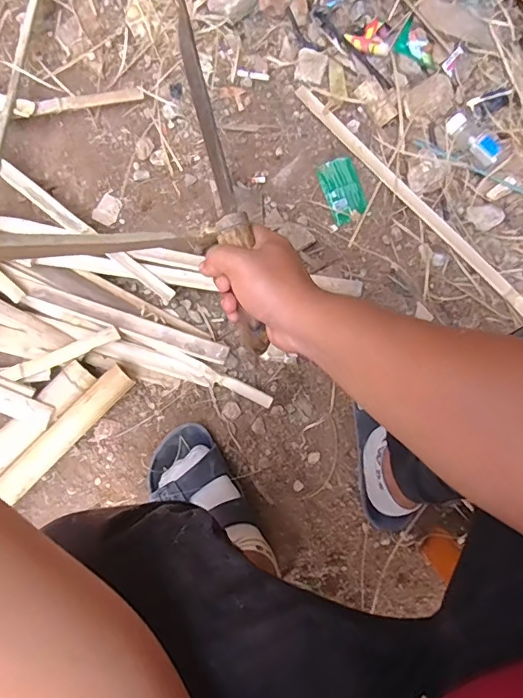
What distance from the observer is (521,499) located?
30.1 centimetres

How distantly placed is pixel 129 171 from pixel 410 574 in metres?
0.72

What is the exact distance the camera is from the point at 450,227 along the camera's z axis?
75.5 centimetres

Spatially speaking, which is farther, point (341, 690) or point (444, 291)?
point (444, 291)

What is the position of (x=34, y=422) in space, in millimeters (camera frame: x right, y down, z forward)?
(-294, 94, 650)

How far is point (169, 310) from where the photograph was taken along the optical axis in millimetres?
720

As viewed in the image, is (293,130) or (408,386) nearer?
(408,386)

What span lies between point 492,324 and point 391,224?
21.3 cm

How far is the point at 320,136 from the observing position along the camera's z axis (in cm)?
77.4

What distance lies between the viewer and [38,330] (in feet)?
2.24

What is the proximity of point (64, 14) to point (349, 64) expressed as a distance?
478 millimetres

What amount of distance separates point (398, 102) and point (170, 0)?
0.41m

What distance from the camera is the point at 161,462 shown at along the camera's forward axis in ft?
2.22

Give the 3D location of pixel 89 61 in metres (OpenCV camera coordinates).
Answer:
(-0.280, -0.467, 0.795)

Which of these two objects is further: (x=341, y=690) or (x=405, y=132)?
(x=405, y=132)

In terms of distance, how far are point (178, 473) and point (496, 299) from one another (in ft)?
1.72

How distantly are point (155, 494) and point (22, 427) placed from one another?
0.631 feet

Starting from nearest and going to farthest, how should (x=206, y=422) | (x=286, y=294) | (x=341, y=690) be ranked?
1. (x=341, y=690)
2. (x=286, y=294)
3. (x=206, y=422)

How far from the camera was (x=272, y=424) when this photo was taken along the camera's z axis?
70.9cm

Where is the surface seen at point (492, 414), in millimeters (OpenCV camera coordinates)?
(138, 39, 304)

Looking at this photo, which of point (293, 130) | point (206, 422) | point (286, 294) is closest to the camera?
point (286, 294)

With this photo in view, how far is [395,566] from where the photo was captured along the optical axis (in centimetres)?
70.8

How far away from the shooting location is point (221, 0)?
0.78 m
